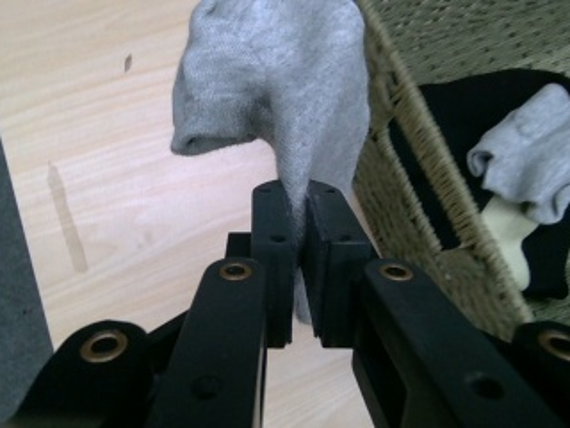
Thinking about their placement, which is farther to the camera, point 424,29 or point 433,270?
point 424,29

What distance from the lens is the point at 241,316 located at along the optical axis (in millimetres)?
64

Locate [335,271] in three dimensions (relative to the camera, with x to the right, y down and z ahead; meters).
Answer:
(0.011, 0.012, 0.084)

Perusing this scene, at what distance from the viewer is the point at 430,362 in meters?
0.054

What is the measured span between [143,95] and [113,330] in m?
0.286

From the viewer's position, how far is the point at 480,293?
0.192m

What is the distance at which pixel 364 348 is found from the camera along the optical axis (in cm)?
8.1

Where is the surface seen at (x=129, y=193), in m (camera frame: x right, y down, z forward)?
(-0.119, -0.016, 0.288)

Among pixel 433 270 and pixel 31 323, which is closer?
pixel 433 270

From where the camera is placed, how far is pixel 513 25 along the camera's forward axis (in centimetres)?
34.6

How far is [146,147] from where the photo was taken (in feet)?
0.978

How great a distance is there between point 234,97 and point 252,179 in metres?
0.180

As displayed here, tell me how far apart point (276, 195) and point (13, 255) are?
1000mm

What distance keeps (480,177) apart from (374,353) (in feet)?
0.784

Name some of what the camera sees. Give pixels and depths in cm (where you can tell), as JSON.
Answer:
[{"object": "folded grey sock", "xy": [544, 148], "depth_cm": 25.6}, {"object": "woven basket", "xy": [424, 179]}, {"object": "black garment", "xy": [467, 107], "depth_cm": 31.1}]

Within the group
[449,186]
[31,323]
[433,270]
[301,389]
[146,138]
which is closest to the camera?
[449,186]

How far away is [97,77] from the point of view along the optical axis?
30.9cm

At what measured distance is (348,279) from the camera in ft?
0.277
